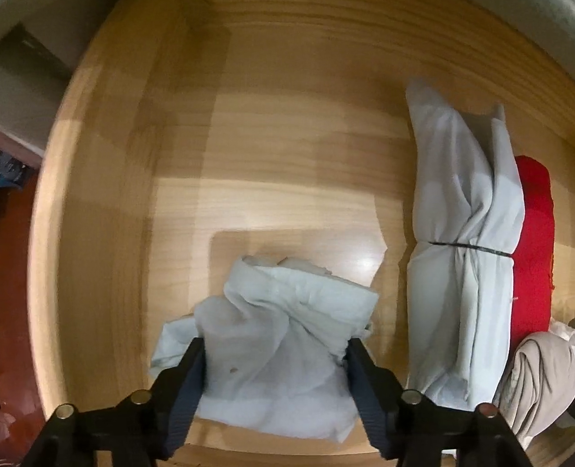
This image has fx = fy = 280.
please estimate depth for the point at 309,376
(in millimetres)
95 mm.
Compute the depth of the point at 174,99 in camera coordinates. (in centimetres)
14.4 cm.
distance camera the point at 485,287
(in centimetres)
8.4 cm.
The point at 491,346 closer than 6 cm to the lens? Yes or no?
No.
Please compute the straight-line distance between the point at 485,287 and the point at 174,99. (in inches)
7.3 in.
